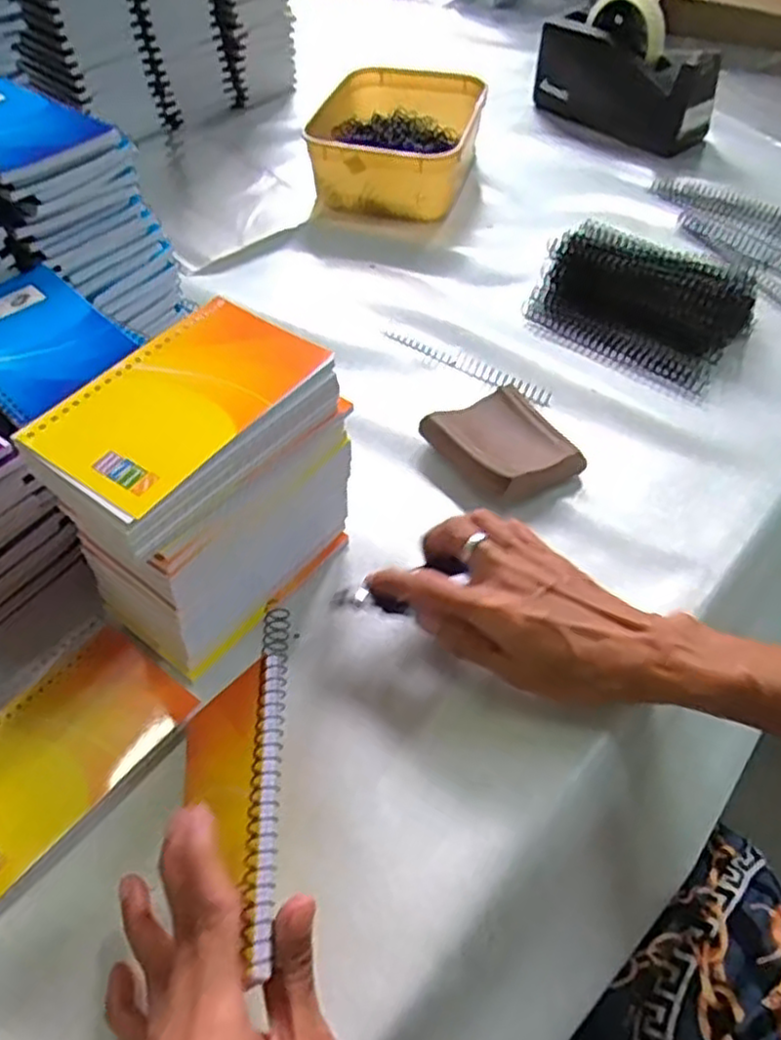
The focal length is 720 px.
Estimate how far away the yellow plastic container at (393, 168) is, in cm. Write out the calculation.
Edges: (303, 135), (477, 135)
Physical span ≈ 18.2 cm
Apparent span = 477 − 303 = 174 px
Distance = focal length × physical span ÷ apparent span = 720 × 18.2 ÷ 174 = 75.3 cm
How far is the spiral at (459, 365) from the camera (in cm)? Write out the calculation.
Edges: (385, 330), (549, 403)
Physical span ≈ 14.1 cm
Apparent span = √((549 − 385)² + (403 − 330)²) = 180 px
Distance = focal length × physical span ÷ apparent span = 720 × 14.1 ÷ 180 = 56.4 cm
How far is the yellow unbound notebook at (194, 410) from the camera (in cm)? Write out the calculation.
Edges: (73, 481), (291, 332)
Physical span ≈ 12.4 cm
Apparent span = √((291 − 73)² + (481 − 332)²) = 264 px
Distance = focal length × physical span ÷ apparent span = 720 × 12.4 ÷ 264 = 33.8 cm
